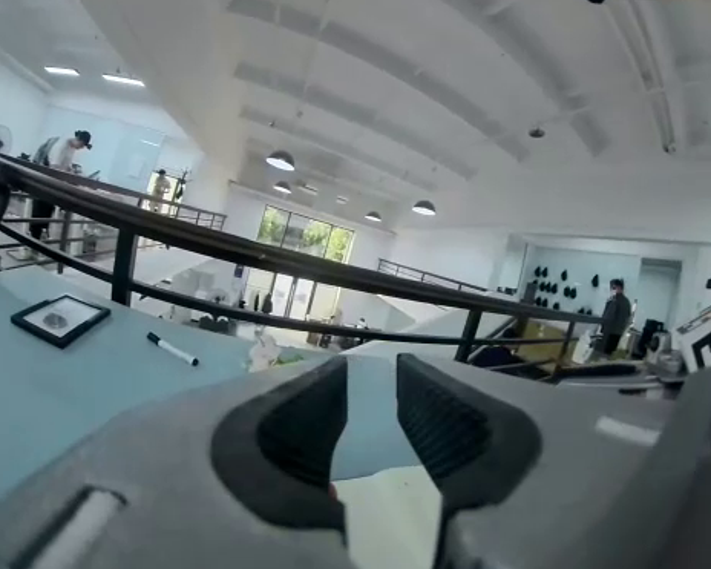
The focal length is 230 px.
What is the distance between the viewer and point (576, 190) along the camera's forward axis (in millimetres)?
2636

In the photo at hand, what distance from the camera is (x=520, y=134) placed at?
2.704 meters

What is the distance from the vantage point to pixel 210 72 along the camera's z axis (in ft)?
7.486

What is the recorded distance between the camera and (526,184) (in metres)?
3.489

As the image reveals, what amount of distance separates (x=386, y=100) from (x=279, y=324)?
3914 millimetres

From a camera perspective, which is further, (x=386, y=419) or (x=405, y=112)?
(x=405, y=112)

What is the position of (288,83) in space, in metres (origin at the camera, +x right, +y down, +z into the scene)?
(-1.230, -3.350, 2.978)

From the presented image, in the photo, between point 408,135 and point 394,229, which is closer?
point 408,135

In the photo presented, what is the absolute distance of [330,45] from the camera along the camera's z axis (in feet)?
6.492

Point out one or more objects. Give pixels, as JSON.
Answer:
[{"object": "cream page", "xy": [385, 532]}]

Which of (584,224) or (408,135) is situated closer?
(584,224)

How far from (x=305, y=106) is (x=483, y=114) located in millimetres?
3164

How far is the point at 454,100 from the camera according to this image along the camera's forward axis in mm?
2574

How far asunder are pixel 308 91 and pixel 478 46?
2.837m

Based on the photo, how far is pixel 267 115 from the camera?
395.1cm

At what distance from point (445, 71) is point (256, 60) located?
2904 millimetres

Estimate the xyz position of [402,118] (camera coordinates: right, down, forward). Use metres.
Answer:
(0.802, -2.923, 3.377)

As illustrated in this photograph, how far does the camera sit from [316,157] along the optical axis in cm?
521.3
